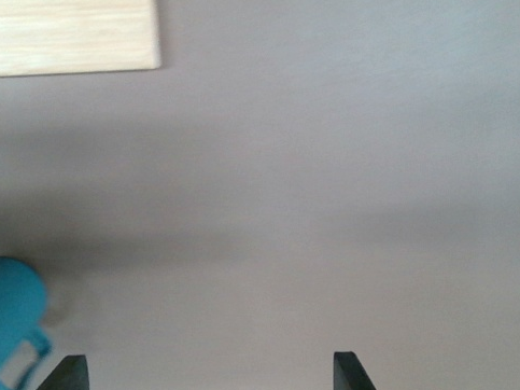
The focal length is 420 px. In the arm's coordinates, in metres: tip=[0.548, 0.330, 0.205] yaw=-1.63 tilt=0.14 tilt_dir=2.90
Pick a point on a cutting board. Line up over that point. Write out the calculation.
Cutting board: pixel (72, 10)
Where the gripper would land: (230, 216)
Offset right in the picture ≈ -0.115 m
Offset up in the picture ≈ 0.165 m
Picture right, in the arm's axes = (cos(yaw), sin(yaw)) = (cos(-1.63), sin(-1.63)) = (-0.059, -0.998)
Picture up, in the arm's axes = (-sin(yaw), cos(yaw)) = (0.998, -0.059)
Move = offset right × picture right + offset up × picture up = -0.115 × (-0.059, -0.998) + 0.165 × (0.998, -0.059) = (0.171, 0.105) m
Goal = tip + move = (0.548, 0.330) + (0.171, 0.105) = (0.719, 0.435) m
Length of the move = √(0.171² + 0.105²) = 0.201 m
Lined up already (within 0.02 m)? 0.201 ≥ 0.02, so no
